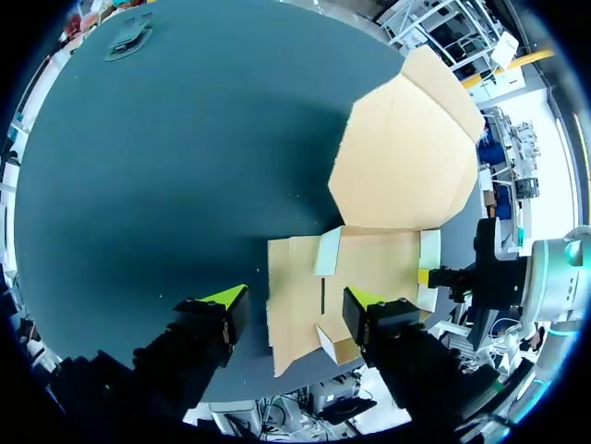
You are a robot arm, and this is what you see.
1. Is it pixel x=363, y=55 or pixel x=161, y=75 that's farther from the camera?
pixel x=363, y=55
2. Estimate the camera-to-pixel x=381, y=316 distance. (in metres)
0.067 metres
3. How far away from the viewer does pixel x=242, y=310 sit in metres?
0.097 metres
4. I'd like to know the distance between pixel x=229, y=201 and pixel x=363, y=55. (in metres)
0.374 metres
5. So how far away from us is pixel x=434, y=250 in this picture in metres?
0.242 metres
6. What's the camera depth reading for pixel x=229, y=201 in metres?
0.174 metres
